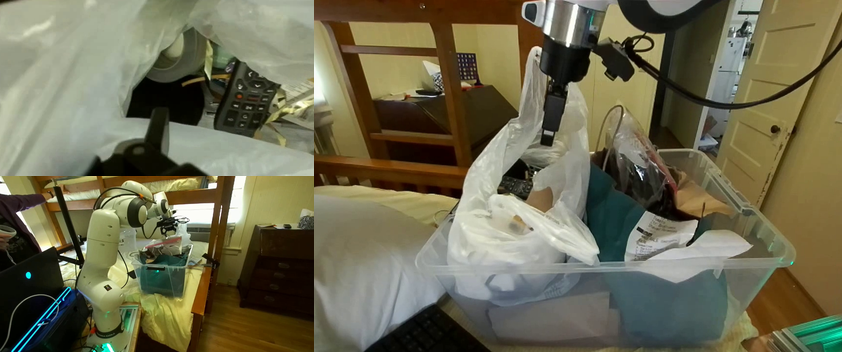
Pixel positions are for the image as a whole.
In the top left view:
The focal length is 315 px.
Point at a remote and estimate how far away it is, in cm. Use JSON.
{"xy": [245, 102], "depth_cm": 29.5}
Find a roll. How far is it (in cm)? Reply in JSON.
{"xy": [187, 62], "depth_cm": 27.6}
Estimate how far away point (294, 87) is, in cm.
29.0
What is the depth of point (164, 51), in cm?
27.5
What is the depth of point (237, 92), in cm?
29.0
